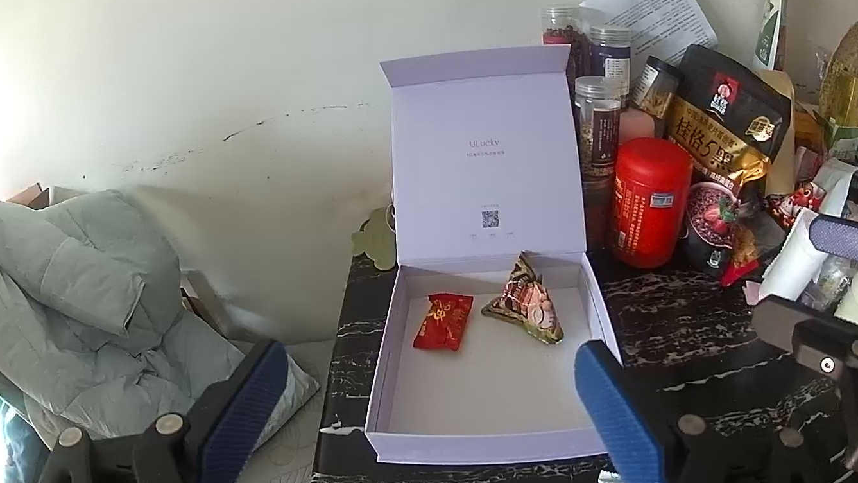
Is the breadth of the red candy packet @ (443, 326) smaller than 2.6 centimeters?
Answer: nope
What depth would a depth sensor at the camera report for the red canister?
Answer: ~40.3 centimeters
